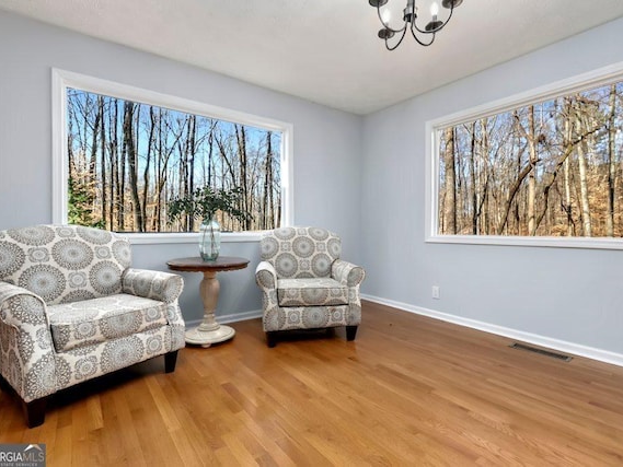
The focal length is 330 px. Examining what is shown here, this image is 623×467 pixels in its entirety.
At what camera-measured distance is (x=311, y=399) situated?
1.80m

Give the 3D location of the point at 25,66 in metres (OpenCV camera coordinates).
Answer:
(-1.97, -1.16, 2.40)

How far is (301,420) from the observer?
1.62m

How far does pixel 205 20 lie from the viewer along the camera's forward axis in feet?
7.77

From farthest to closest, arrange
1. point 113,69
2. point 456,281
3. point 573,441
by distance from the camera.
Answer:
1. point 456,281
2. point 113,69
3. point 573,441

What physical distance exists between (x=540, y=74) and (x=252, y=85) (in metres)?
2.57

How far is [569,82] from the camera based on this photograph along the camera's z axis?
2425 millimetres

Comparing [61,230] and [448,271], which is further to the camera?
[448,271]

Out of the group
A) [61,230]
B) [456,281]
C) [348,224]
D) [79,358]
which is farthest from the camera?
[348,224]

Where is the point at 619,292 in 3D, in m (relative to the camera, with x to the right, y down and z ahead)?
(2.13, 0.41, 2.21)

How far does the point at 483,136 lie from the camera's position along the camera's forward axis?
3094mm

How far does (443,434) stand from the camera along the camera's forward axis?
1485 millimetres

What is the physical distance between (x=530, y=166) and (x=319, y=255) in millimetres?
2001

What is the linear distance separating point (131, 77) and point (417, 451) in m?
3.22

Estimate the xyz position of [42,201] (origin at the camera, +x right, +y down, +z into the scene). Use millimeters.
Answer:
(-1916, -227, 2471)

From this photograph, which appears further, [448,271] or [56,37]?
[448,271]

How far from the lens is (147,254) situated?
288 centimetres

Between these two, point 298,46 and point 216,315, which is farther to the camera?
point 216,315

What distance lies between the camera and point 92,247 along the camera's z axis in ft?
7.66

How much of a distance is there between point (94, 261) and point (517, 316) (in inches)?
129

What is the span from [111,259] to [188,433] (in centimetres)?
140

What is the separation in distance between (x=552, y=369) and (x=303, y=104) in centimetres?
332

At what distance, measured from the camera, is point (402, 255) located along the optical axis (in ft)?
12.3
